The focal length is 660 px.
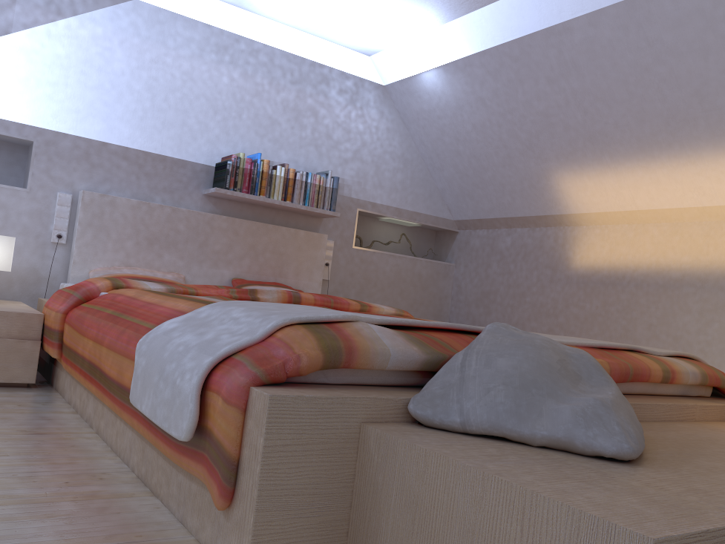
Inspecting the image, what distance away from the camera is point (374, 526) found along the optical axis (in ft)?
4.10

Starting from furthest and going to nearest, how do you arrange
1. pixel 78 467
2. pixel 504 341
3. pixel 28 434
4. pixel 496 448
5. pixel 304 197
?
pixel 304 197 → pixel 28 434 → pixel 78 467 → pixel 504 341 → pixel 496 448

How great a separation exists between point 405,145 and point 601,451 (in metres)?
4.15

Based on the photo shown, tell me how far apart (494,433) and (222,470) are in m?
0.54

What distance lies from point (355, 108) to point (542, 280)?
6.07 feet

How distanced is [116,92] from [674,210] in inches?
133

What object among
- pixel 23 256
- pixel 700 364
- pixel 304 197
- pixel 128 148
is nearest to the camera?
pixel 700 364

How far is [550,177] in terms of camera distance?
440 centimetres

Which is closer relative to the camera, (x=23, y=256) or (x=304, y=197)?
(x=23, y=256)

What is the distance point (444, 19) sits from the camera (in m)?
4.17

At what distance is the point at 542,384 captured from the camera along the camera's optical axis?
138 cm

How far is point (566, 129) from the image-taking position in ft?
13.3

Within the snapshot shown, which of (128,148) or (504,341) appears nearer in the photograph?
(504,341)

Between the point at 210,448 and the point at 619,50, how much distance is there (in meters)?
3.14

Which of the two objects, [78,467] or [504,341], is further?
[78,467]

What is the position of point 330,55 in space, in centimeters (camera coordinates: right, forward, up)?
(-23, 476, 156)

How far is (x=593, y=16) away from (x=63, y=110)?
2.98m

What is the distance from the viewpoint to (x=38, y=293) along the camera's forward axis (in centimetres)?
374

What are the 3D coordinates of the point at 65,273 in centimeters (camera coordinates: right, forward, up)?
(-172, 382, -1)

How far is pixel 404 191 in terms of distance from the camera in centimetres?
517

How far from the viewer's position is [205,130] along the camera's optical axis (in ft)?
14.0

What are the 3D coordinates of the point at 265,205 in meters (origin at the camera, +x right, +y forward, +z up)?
(-0.65, 4.42, 0.45)

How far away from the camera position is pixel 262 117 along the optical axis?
4477 millimetres
